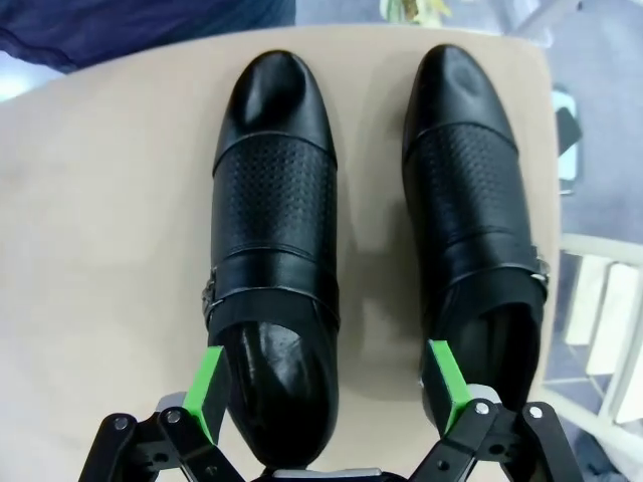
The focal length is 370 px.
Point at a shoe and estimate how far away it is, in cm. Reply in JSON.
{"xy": [271, 295], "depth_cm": 17.9}
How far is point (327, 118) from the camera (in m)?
0.231
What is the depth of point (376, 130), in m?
0.252
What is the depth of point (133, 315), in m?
0.279
